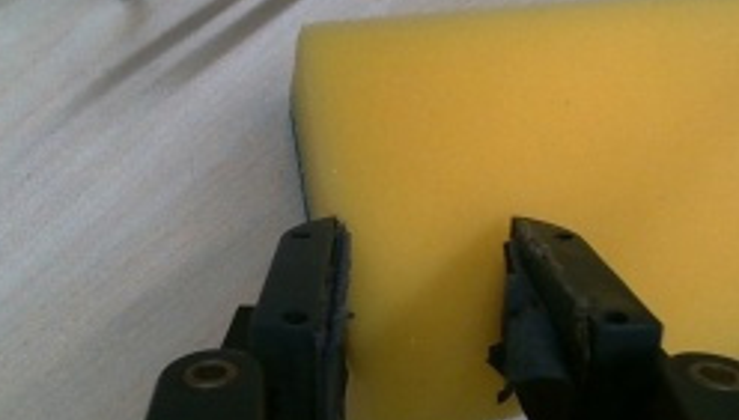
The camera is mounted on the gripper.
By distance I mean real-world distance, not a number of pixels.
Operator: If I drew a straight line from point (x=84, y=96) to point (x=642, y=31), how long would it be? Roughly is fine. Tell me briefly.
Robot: Roughly 11cm in a straight line.
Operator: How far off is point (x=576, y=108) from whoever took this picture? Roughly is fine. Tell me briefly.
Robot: 11cm from the camera.
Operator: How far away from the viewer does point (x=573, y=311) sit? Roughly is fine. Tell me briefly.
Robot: Depth: 8cm.
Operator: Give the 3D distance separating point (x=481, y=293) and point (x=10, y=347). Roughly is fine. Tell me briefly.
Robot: I'd say 9cm.
